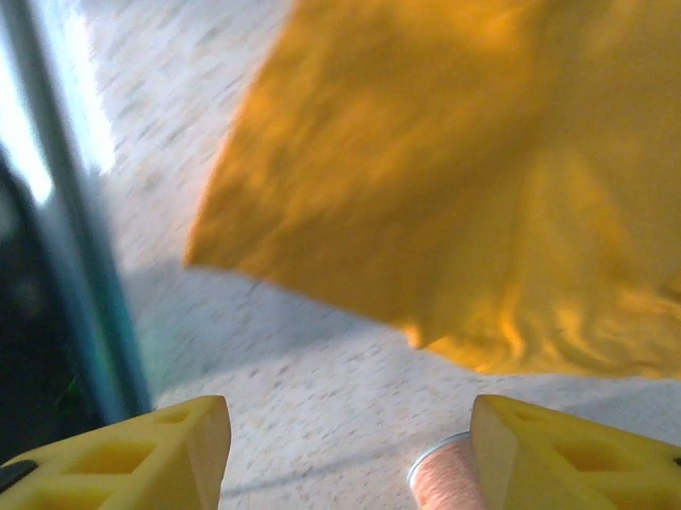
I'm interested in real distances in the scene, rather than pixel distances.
point-to-point distance pixel <289, 218>–pixel <35, 140>: 9 cm
point-to-point distance pixel <536, 259>–pixel <270, 410>: 16 cm
point-to-point distance pixel <169, 136>–pixel <328, 106>: 6 cm
pixel <35, 140> vs pixel <536, 259> nearer: Pixel <35, 140>
lens-to-pixel <270, 410> distance: 23 cm
pixel <29, 72> depth value: 13 cm
